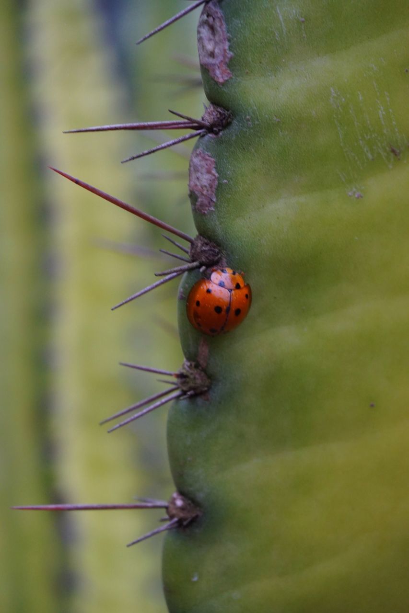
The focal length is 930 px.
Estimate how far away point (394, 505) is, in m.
0.087
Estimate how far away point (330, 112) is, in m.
0.083
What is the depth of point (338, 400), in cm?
8.6
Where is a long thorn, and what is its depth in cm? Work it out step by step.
Pixel: (95, 507)
Opposite edges: (11, 508), (166, 505)
Size in the image = √((166 − 11)² + (508 − 505)²) = 155 px
Actual size ≈ 1.5 cm
Depth = focal length × actual size / size in the image = 930 × 1.5 / 155 = 9.0 cm
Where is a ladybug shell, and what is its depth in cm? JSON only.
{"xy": [218, 302], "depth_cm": 7.9}
